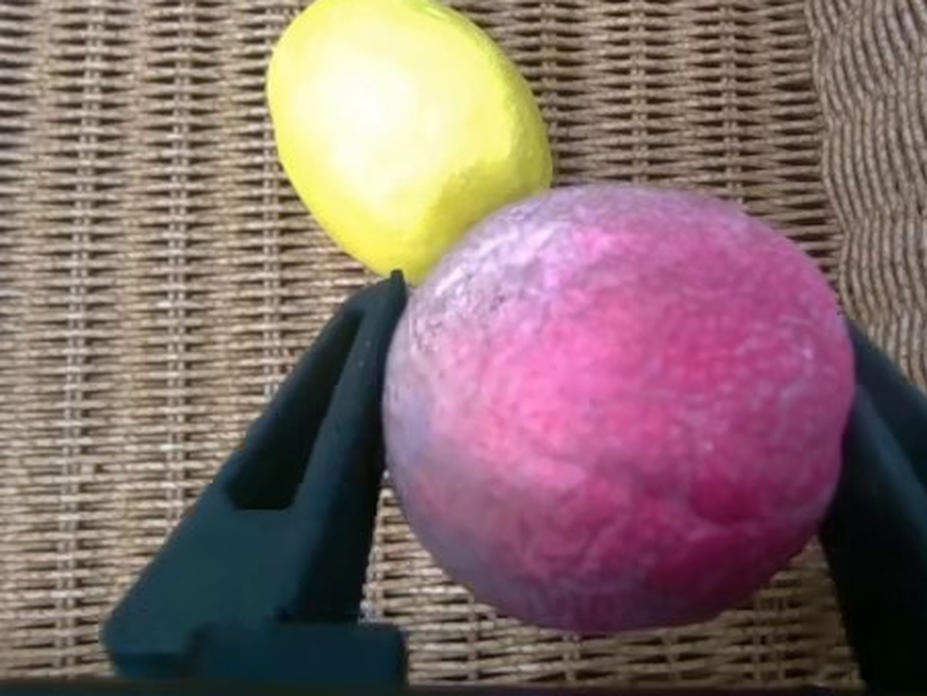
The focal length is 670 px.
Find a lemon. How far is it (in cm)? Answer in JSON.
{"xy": [402, 103], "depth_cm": 14.7}
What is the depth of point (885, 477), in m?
0.08
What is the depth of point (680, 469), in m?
0.07
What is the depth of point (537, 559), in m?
0.08
